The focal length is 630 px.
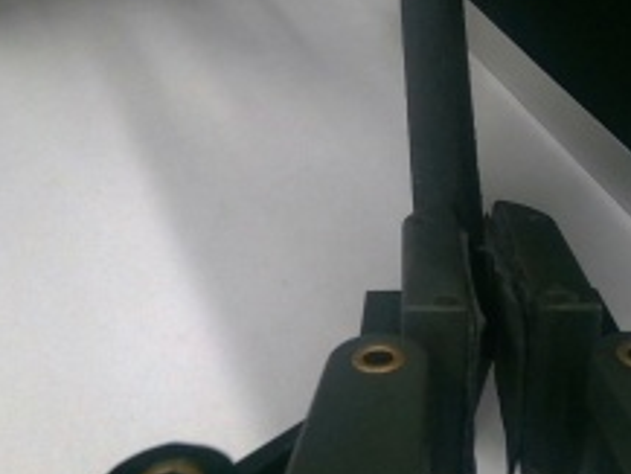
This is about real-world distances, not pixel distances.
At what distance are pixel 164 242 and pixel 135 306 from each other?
0.065 ft

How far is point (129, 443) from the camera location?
154 mm

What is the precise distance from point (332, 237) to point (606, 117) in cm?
7.7

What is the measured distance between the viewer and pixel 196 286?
0.174 m

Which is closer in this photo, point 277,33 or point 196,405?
point 196,405

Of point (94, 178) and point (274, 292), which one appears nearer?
point (274, 292)

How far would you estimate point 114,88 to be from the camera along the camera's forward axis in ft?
0.747

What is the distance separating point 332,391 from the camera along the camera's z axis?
0.065 metres

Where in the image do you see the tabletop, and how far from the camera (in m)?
(167, 222), 0.189 m

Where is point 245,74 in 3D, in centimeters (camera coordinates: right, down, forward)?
(-2.3, -5.5, 21.9)

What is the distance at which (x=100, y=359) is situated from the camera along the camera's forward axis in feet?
0.553

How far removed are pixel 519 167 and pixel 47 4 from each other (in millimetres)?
199

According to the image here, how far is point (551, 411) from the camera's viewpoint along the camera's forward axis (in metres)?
0.074

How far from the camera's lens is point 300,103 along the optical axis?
206mm

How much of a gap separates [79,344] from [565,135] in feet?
0.459

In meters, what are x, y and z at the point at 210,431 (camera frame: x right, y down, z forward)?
(-0.023, 0.044, 0.151)

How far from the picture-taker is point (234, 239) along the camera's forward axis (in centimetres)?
18.0

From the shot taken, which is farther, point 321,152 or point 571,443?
point 321,152
